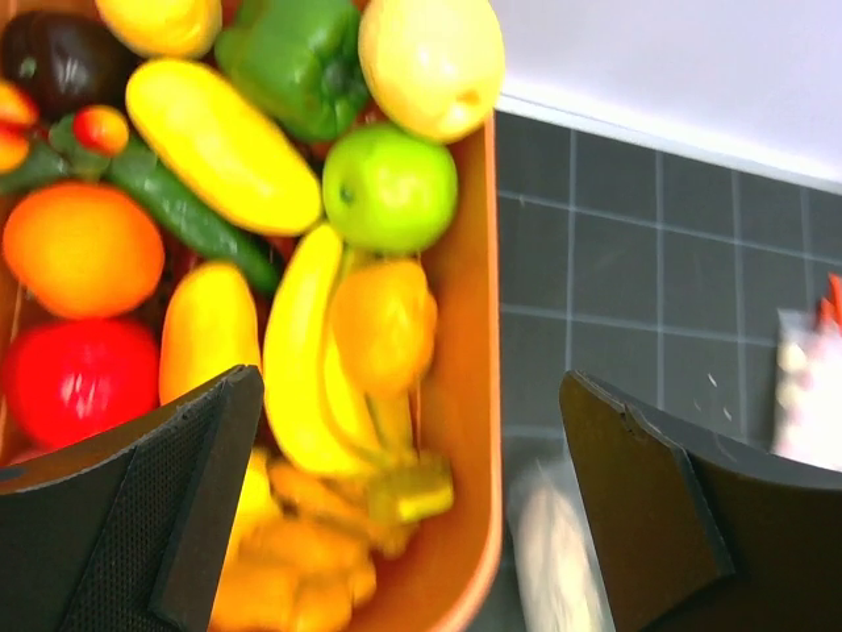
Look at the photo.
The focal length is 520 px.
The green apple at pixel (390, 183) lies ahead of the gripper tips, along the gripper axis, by 6 in.
